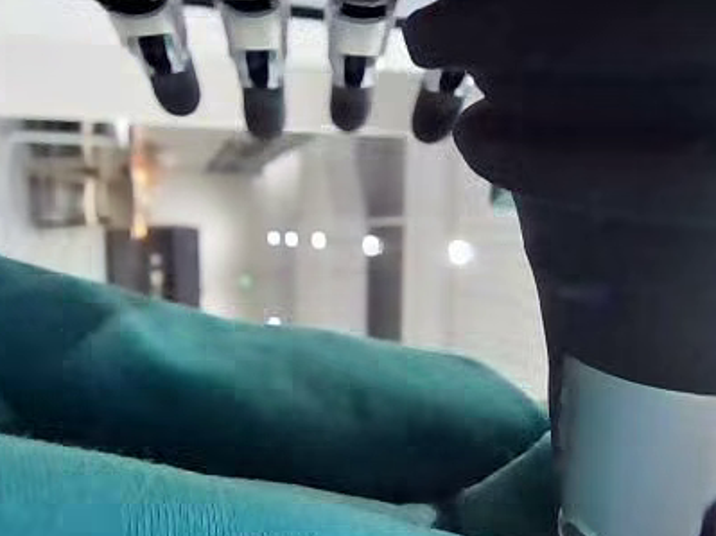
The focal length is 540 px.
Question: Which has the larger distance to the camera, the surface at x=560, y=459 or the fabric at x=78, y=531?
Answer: the surface at x=560, y=459

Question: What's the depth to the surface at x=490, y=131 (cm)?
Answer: 7.2cm

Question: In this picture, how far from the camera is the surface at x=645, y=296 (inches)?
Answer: 2.8in

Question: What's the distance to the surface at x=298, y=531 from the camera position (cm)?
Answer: 8.0cm

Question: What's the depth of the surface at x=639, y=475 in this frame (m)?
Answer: 0.084m

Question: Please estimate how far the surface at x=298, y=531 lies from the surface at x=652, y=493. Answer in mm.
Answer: 52mm

